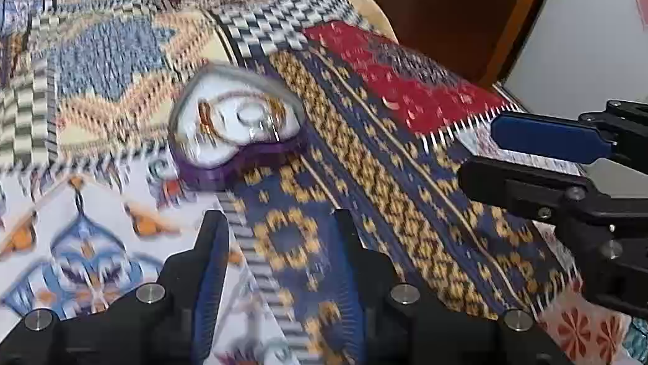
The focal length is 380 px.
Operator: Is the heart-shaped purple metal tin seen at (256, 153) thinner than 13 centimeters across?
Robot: Yes.
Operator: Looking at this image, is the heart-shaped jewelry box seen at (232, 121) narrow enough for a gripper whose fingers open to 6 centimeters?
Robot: No.
